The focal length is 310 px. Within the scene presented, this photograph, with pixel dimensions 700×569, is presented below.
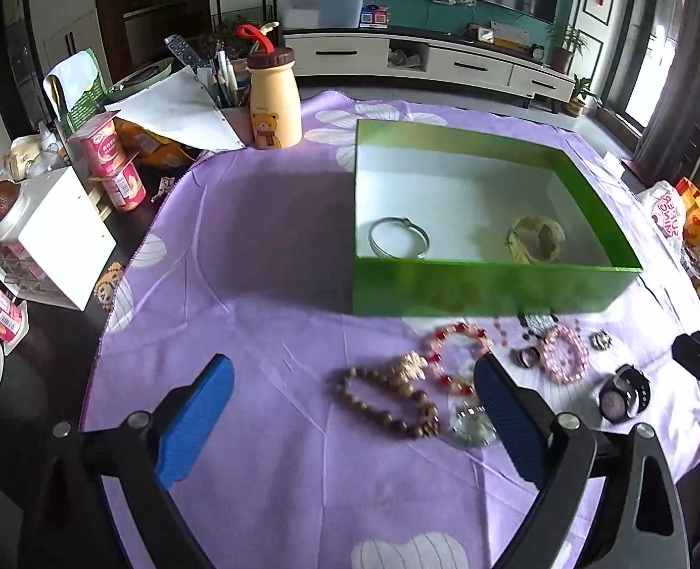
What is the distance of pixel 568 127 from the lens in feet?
5.374

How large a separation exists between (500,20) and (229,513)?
2.558 metres

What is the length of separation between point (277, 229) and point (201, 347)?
14.0 centimetres

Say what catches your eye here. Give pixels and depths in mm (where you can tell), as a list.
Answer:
- pink bead bracelet [563,353]
- small ring [601,341]
- silver bangle [400,238]
- purple flowered cloth [262,263]: 278 mm
- brown bead bracelet [388,401]
- cream watch [538,238]: 296 mm

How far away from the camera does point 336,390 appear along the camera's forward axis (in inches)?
8.46

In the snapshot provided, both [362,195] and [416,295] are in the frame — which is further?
[362,195]

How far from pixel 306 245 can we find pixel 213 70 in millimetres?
324

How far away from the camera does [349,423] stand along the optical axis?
0.660ft

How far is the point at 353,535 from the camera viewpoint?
0.154m

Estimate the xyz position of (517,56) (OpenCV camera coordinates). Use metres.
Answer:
(1.101, -1.475, 1.395)

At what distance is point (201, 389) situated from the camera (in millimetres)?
86

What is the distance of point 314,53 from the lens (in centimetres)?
139.6

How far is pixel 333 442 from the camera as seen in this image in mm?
193

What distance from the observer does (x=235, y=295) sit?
0.256 meters

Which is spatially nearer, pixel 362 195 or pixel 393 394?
pixel 393 394

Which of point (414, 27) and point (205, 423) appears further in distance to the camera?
point (414, 27)

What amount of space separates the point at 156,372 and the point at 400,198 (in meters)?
0.299

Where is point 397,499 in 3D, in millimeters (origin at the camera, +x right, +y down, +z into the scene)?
(31, 144, 170)
